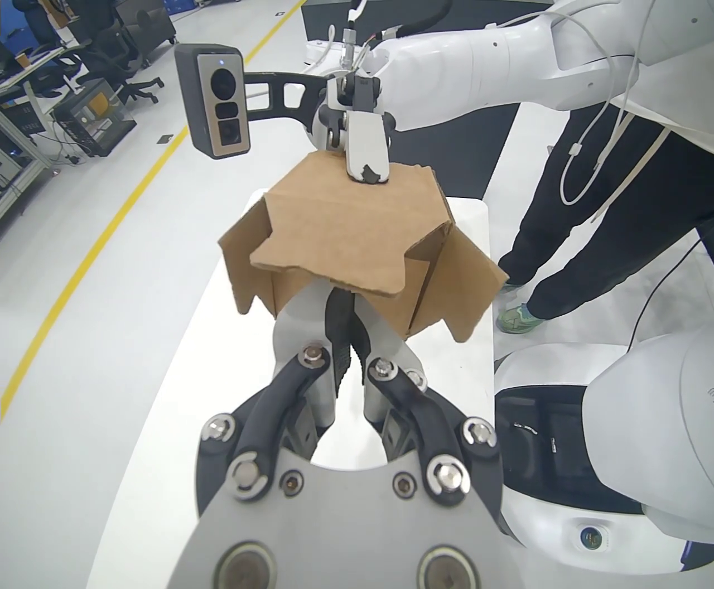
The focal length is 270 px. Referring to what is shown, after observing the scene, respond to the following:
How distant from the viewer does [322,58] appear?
0.250 meters

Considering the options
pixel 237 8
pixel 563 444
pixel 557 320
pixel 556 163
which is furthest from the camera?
pixel 237 8

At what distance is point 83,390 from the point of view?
1.211m

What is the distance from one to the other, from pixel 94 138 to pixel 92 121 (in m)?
0.137

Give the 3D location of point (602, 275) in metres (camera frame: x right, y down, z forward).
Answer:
(0.699, -0.061, 0.694)

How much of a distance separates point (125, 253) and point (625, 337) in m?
2.657

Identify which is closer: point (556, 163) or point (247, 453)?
point (247, 453)

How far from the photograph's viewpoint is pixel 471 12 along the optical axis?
693 millimetres

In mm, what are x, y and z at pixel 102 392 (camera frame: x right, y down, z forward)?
(-1172, 454, 1200)

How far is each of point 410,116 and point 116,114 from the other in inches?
123.65

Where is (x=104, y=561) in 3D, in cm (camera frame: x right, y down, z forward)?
(-39.4, 42.8, 37.0)

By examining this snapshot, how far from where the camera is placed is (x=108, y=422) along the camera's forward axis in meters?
1.136

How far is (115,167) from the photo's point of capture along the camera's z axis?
79.01 inches

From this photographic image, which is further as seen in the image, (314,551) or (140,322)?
(140,322)

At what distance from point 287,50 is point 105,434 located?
11.717ft

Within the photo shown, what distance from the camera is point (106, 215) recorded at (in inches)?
68.74

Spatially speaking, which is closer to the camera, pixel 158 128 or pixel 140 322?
pixel 140 322

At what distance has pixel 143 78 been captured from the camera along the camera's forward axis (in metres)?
2.776

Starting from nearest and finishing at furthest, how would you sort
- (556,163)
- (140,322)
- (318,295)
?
1. (318,295)
2. (556,163)
3. (140,322)

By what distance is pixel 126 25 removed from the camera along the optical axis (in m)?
2.557

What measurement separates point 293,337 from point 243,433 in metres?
0.036

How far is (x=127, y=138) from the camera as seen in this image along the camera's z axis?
7.179 ft

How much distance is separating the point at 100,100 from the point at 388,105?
121.34 inches
